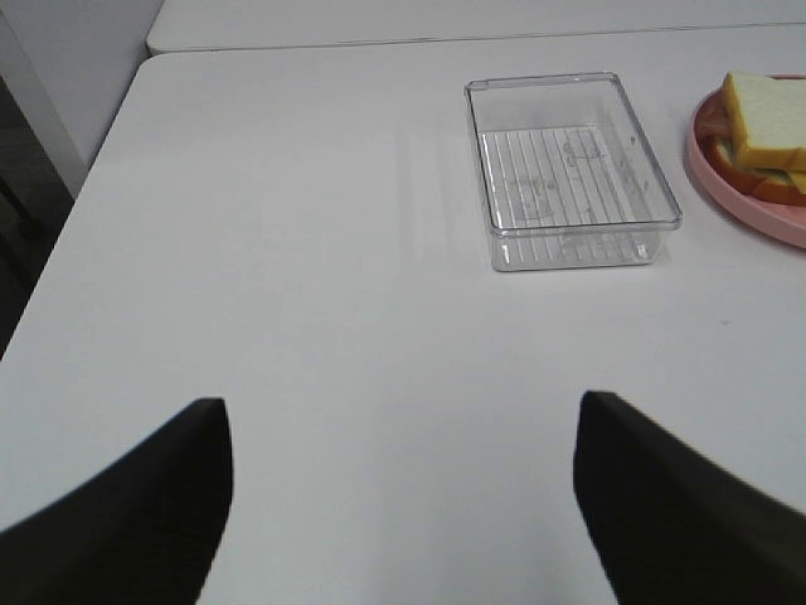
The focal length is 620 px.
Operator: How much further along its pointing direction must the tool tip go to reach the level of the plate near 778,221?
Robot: Approx. 33.9 cm.
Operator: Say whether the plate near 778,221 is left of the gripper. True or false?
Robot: false
